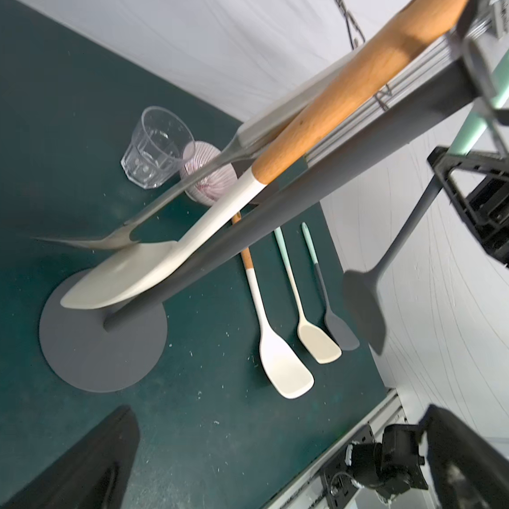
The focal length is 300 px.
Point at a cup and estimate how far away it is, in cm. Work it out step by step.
Position in the image: (159, 151)
Edges: (138, 185), (177, 117)
Apparent size = √((177 - 138)² + (185 - 117)²) = 78 px
True size ≈ 11.4 cm
Distance = focal length · true size / apparent size = 300 · 11.4 / 78 = 43.8 cm
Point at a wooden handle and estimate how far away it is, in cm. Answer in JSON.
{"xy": [426, 18], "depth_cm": 11.4}
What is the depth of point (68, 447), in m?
0.288
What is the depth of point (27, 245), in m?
0.325
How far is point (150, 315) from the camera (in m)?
0.393
